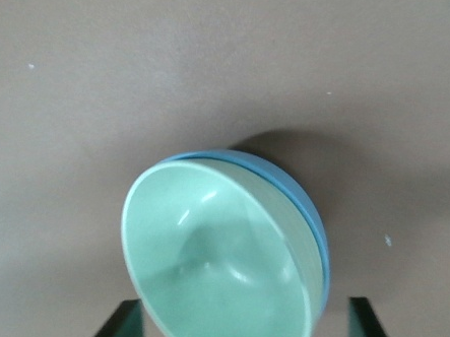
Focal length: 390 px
The gap between the jaw tips and the green bowl seen at <219, 270> is about 12.2 centimetres.
Compared with the jaws, the blue bowl seen at <313, 225> is off to the right.
Along the gripper's pointing direction, the blue bowl seen at <313, 225> lies ahead of the fingertips by 5.2 centimetres.
